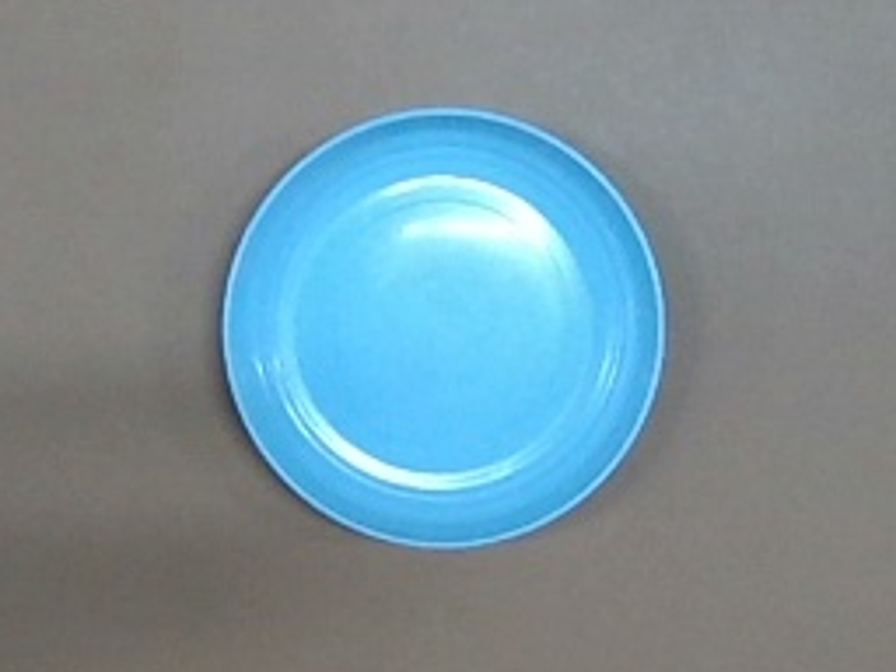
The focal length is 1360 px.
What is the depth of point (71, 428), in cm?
63.0
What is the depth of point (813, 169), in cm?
62.6
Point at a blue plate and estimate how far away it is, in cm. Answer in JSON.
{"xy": [446, 302], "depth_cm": 62.2}
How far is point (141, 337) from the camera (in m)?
0.627
